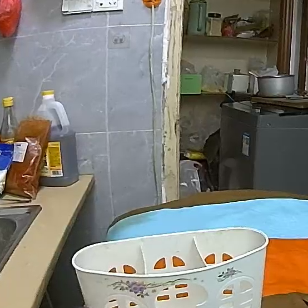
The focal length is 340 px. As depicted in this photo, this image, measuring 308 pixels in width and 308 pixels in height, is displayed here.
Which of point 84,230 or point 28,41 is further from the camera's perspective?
point 84,230

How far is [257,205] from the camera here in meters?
0.666

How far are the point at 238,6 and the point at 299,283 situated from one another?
2148 millimetres

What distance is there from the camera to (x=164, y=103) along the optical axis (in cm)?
96.4

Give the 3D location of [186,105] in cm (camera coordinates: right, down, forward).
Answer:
(20.3, -31.9, 226.9)

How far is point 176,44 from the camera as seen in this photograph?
940 millimetres

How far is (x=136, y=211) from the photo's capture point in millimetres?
717

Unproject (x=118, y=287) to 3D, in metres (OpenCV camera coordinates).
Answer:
(-0.035, 0.112, 0.279)

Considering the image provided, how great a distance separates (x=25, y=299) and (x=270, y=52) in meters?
2.202

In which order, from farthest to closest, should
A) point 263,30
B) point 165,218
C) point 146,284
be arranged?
1. point 263,30
2. point 165,218
3. point 146,284

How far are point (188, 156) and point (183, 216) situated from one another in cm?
155.8

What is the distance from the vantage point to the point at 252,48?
2.229m

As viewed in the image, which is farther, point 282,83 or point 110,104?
point 282,83

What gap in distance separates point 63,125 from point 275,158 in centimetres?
88.2

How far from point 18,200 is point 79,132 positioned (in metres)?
0.259

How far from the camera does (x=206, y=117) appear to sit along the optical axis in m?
2.284

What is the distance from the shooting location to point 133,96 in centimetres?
95.5

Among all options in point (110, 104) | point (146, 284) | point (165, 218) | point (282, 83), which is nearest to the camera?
point (146, 284)

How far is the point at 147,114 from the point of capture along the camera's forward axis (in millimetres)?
968

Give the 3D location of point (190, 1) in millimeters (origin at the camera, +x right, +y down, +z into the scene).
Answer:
(184, -1026, 2139)

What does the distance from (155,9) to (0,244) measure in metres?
0.709

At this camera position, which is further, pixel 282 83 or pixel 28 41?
pixel 282 83

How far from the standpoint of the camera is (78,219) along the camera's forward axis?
3.355 ft
